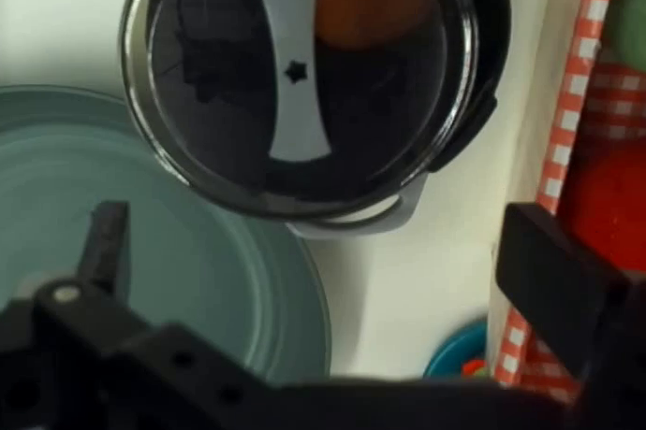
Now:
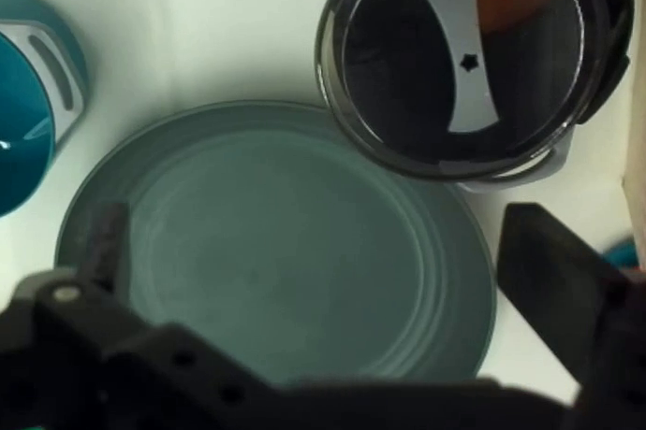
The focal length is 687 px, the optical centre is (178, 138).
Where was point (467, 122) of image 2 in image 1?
[292, 149]
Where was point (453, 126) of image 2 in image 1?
[275, 151]
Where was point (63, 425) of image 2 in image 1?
on the gripper
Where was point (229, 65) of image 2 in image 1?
[66, 45]
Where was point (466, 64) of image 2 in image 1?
[292, 74]
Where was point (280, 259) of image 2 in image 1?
hidden
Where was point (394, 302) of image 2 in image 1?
[226, 350]
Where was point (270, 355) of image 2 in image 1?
hidden
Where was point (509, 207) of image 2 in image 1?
on the gripper
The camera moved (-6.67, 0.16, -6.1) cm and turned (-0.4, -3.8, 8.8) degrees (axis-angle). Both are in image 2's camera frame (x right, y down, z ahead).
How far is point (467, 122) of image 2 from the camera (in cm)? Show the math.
In image 1: (292, 149)
Lens distortion: small
With the camera's turn undone = (292, 149) rotated by (0.4, 3.8, -8.8) degrees = (339, 123)
Shift in x = 339 - 467 = -128 px
Pixels from centre = 339 - 178 = 161 px
Depth = (focal length * move right - pixels from centre * move ahead) / shift = (687 * (-6.67) - 161 * (-6.1)) / (-128) = (-4582.29 - (-982.1)) / (-128) = -3600.19 / (-128) = 28.1 cm
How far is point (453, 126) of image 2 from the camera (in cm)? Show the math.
In image 1: (275, 151)
Lens distortion: small
With the camera's turn undone = (275, 151) rotated by (0.4, 3.8, -8.8) degrees = (322, 128)
Shift in x = 322 - 453 = -131 px
Pixels from centre = 322 - 178 = 144 px
Depth = (focal length * move right - pixels from centre * move ahead) / shift = (687 * (-6.67) - 144 * (-6.1)) / (-131) = (-4582.29 - (-878.4)) / (-131) = -3703.89 / (-131) = 28.3 cm
